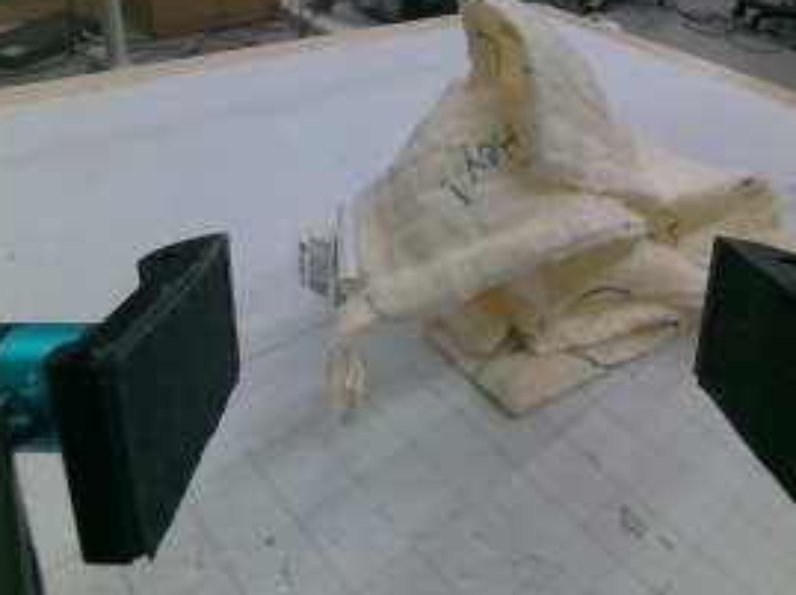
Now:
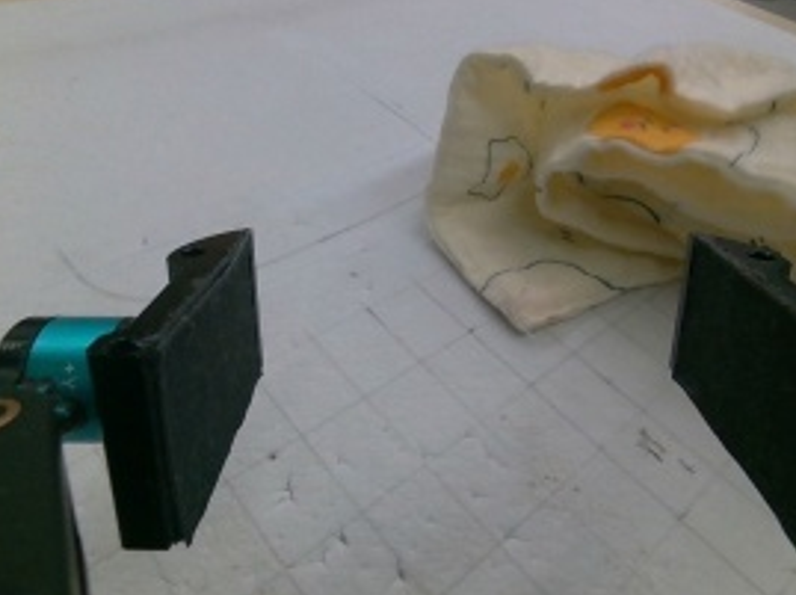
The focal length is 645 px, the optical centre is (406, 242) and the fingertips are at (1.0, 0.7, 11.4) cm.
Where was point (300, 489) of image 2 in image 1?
[295, 574]
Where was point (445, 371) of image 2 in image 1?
[434, 453]
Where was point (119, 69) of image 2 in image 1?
[134, 164]
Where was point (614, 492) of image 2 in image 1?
[595, 571]
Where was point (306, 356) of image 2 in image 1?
[303, 442]
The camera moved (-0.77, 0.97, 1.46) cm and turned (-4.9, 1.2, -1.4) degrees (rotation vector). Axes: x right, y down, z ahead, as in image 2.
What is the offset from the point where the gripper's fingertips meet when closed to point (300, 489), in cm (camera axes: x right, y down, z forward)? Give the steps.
Same point in image 1: (295, 574)
Lens distortion: small
With the camera's turn undone = (295, 574) rotated by (4.9, -1.2, 1.4) degrees = (278, 505)
Disparity in x = 278 - 300 = -22 px
Pixels from centre = 278 - 406 = -128 px
Depth = (focal length * move right - pixels from centre * move ahead) / disparity = (645 * (-0.77) - (-128) * 1.46) / (-22) = (-496.65 - (-186.88)) / (-22) = -309.77 / (-22) = 14.1 cm
Right of the camera = (x - centre x) * depth / focal length = (300 - 406) * 14.1 / 645 = -2.3 cm
Down from the camera = (y - centre y) * depth / focal length = (489 - 242) * 14.1 / 645 = 5.4 cm
Offset = (right, down, depth) - fingertips = (-2.3, 5.4, 14.1) - (1.0, 0.7, 11.4) = (-3.3, 4.7, 2.7) cm
If I closed now, would that point be between the fingertips? no
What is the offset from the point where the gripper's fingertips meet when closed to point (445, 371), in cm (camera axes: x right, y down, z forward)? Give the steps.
Same point in image 1: (434, 453)
Lens distortion: small
With the camera's turn undone = (434, 453) rotated by (4.9, -1.2, 1.4) degrees = (416, 394)
Disparity in x = 416 - 445 = -29 px
Pixels from centre = 416 - 406 = 10 px
Depth = (focal length * move right - pixels from centre * move ahead) / disparity = (645 * (-0.77) - 10 * 1.46) / (-29) = (-496.65 - 14.6) / (-29) = -511.25 / (-29) = 17.6 cm
Right of the camera = (x - centre x) * depth / focal length = (445 - 406) * 17.6 / 645 = 1.1 cm
Down from the camera = (y - centre y) * depth / focal length = (371 - 242) * 17.6 / 645 = 3.5 cm
Offset = (right, down, depth) - fingertips = (1.1, 3.5, 17.6) - (1.0, 0.7, 11.4) = (0.1, 2.8, 6.2) cm
If I closed now, would that point be between the fingertips? no
